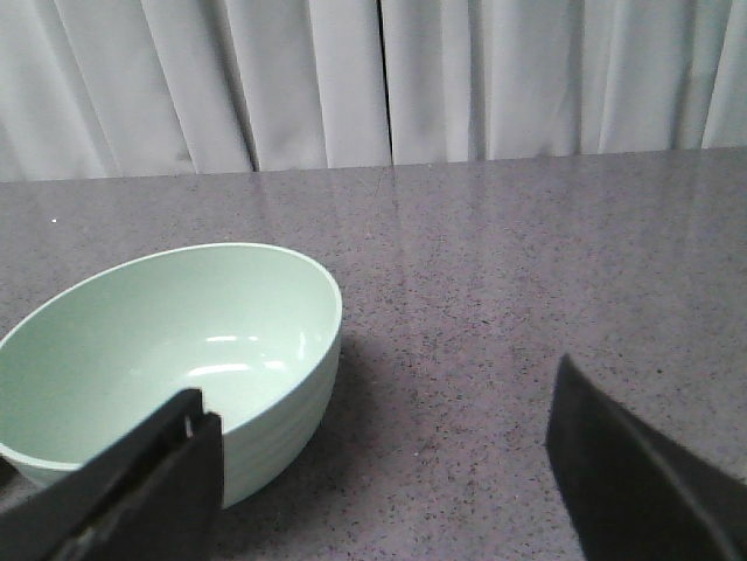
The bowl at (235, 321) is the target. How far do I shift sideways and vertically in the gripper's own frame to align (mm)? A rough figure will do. 104 mm to the left / 114 mm down
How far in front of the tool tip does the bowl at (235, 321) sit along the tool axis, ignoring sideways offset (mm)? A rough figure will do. 281 mm
